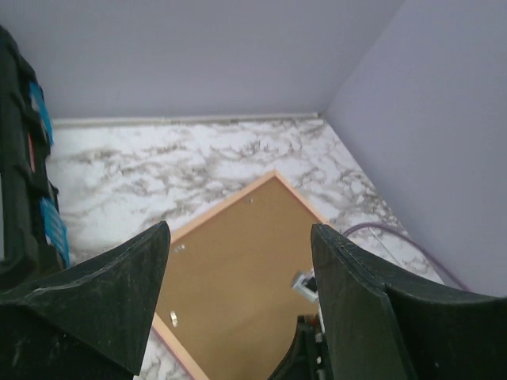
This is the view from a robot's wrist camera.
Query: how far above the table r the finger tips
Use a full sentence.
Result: The tool tip's height over the table is 40.5 cm.
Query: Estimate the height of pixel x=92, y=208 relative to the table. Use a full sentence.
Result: Pixel x=92, y=208 is 0.0 cm above the table.
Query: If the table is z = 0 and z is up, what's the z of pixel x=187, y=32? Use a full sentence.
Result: Pixel x=187, y=32 is 22.2 cm above the table.
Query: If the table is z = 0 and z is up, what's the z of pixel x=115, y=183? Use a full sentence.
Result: Pixel x=115, y=183 is 0.0 cm above the table.
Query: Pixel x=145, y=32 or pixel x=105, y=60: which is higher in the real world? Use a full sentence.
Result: The one that's higher is pixel x=145, y=32.
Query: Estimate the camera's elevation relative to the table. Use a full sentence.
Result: The lens's height over the table is 52.6 cm.
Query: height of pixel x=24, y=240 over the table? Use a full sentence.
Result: Pixel x=24, y=240 is 20.2 cm above the table.
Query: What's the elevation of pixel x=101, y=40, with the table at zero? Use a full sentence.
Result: Relative to the table, the height of pixel x=101, y=40 is 18.7 cm.
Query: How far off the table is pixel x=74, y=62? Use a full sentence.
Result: Pixel x=74, y=62 is 14.0 cm above the table.
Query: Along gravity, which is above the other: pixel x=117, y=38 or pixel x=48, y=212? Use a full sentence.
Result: The one that's higher is pixel x=117, y=38.
